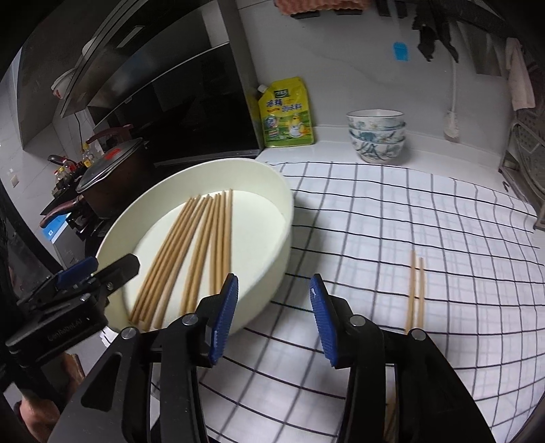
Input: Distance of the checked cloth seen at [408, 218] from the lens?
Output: The depth is 26.0 cm.
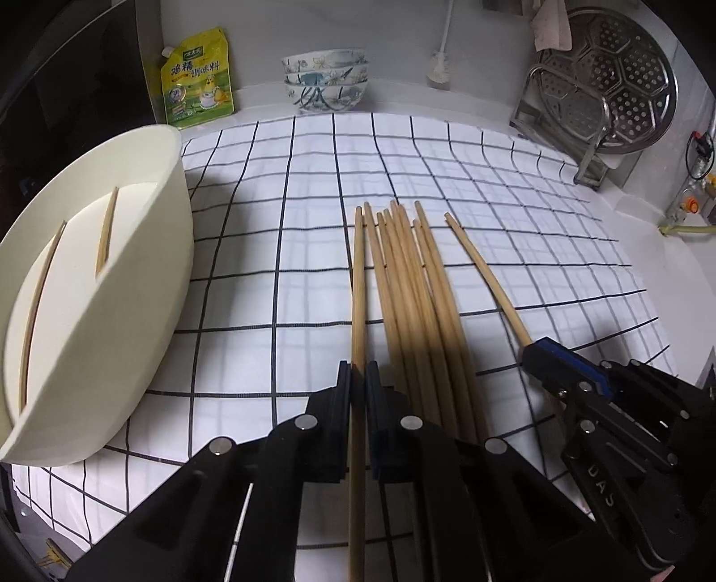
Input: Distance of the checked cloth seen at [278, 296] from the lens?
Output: The depth is 16.0 cm.
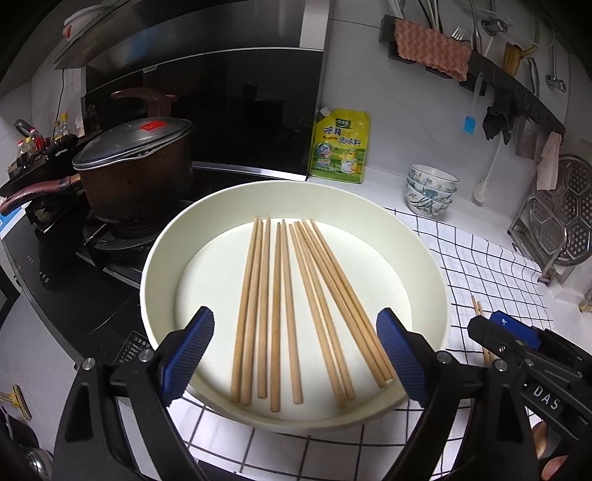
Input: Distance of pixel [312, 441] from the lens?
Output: The depth is 14.1 cm.
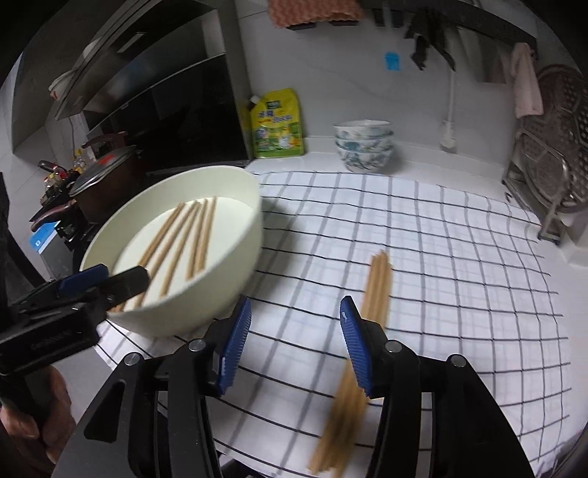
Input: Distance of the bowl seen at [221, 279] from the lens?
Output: The depth is 20.0 cm.
